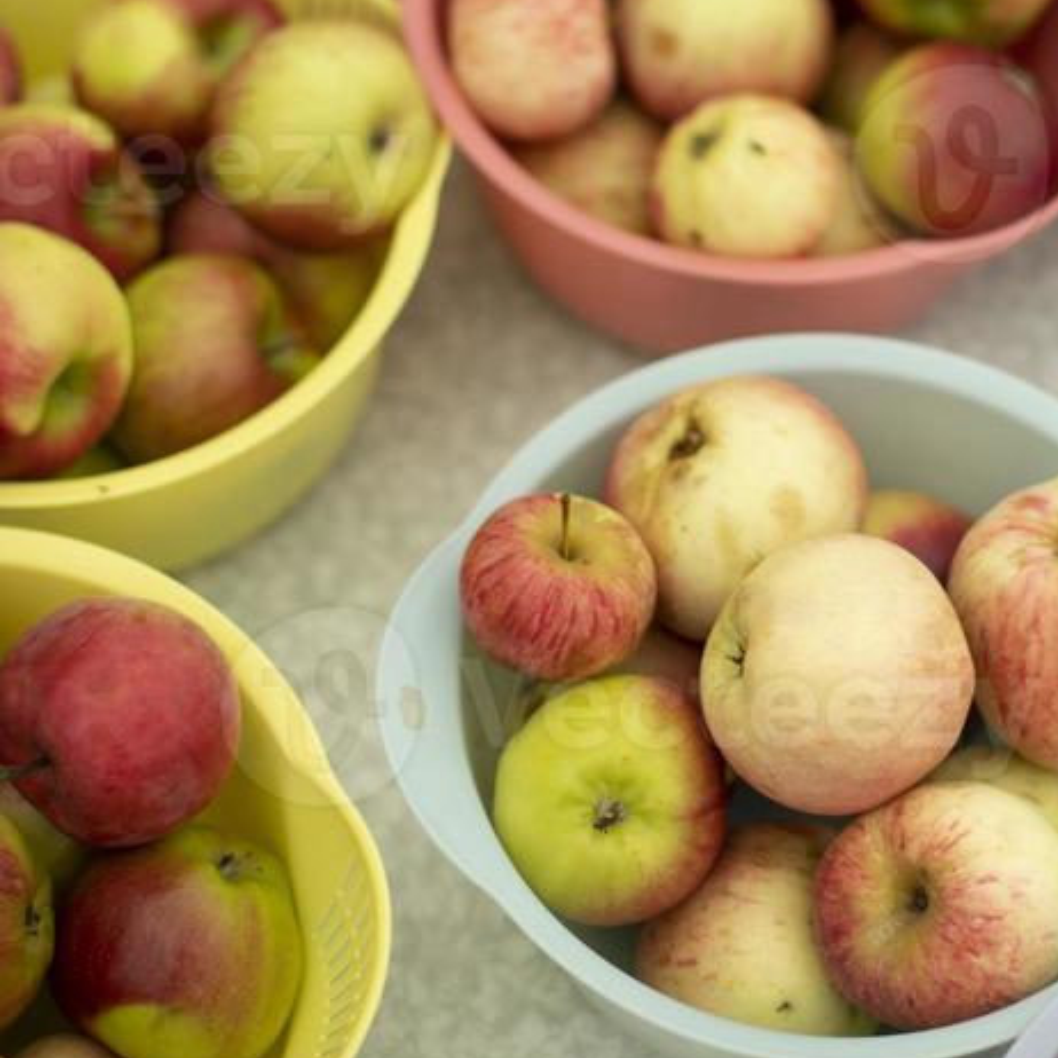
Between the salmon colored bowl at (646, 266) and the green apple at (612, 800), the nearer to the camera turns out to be the green apple.
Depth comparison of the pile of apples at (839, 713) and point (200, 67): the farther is point (200, 67).
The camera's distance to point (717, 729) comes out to seventy-four centimetres.
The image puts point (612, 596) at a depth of seventy-five centimetres.
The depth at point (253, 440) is eighty-one centimetres.
